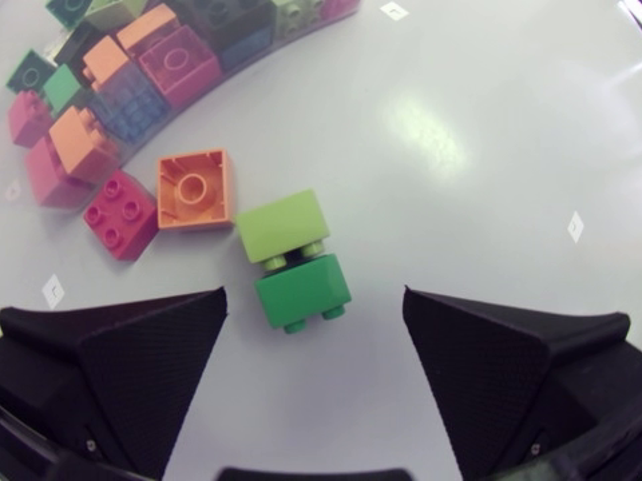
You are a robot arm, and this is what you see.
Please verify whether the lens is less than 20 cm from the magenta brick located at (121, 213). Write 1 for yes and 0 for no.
1

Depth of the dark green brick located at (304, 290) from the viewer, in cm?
10.9

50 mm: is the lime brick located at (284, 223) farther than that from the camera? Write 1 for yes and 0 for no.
1

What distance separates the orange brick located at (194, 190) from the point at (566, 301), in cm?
23.3

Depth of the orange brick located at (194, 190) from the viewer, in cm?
12.4

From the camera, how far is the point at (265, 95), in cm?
14.4

